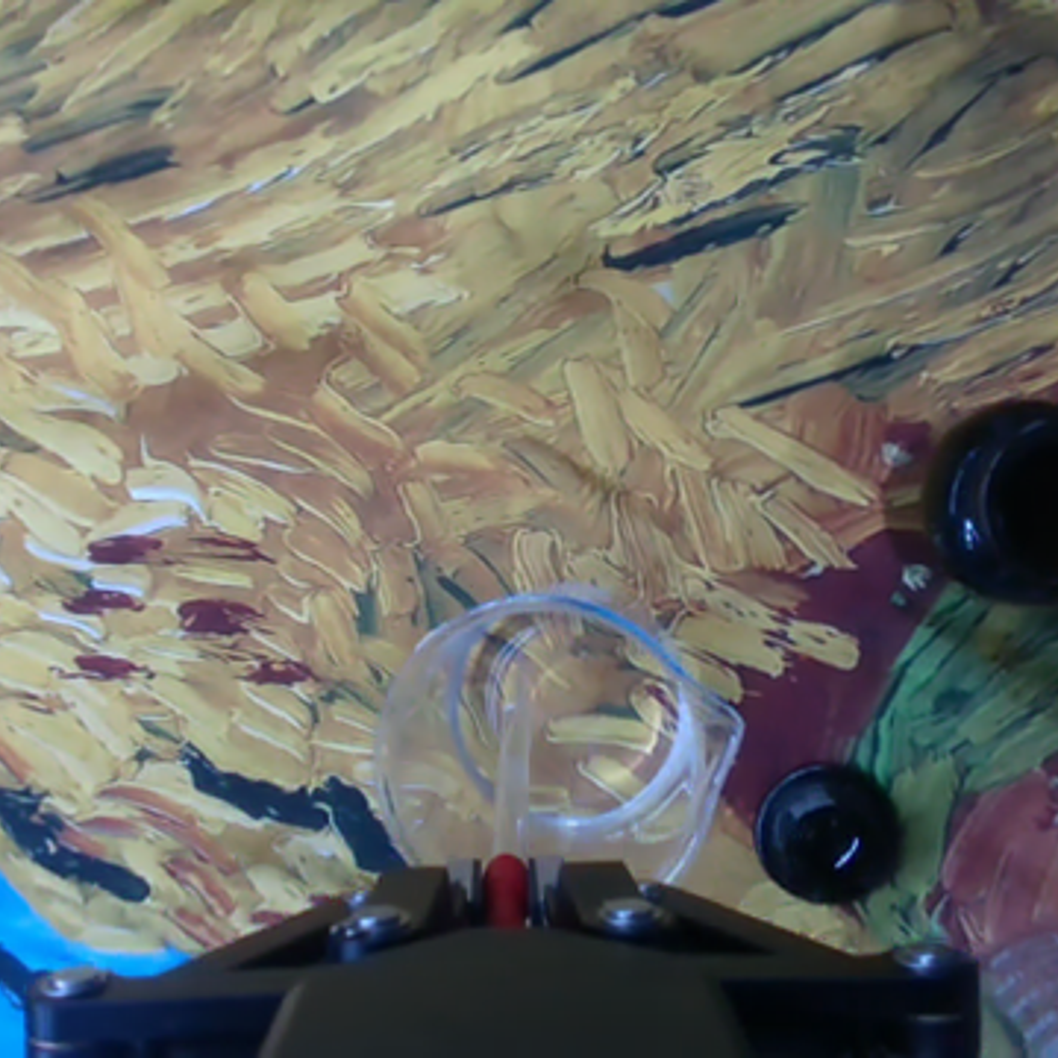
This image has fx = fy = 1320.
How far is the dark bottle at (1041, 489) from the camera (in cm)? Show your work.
Actual span ≈ 4.9 cm
Opposite edges: (1041, 404), (1041, 601)
Apparent span = 601 - 404 = 197 px
Distance = focal length × actual span / apparent span = 1320 × 4.9 / 197 = 32.8 cm
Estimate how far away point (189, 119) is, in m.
0.445
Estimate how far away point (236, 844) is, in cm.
44.5
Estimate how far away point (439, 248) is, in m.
0.437
